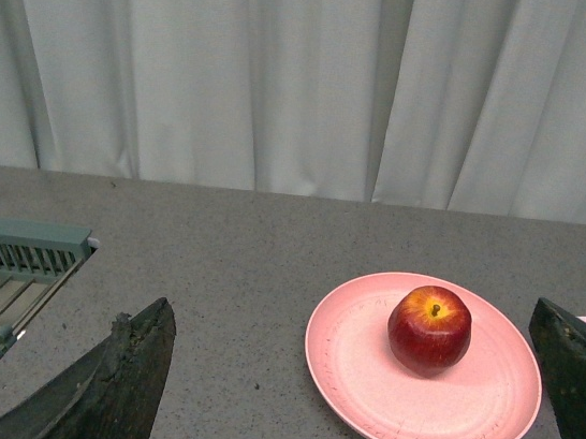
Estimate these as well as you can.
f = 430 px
> What direction, left or right, puts the gripper in line with the wide salmon-pink plate at column 465, row 414?
Should be right.
> What's the approach distance from the fingertips to the wide salmon-pink plate at column 465, row 414?
About 17.7 cm, forward only.
> Need the vertical delta between the gripper's pointing axis and the wide salmon-pink plate at column 465, row 414 in tool coordinates.
Nudge it 27.3 cm down.
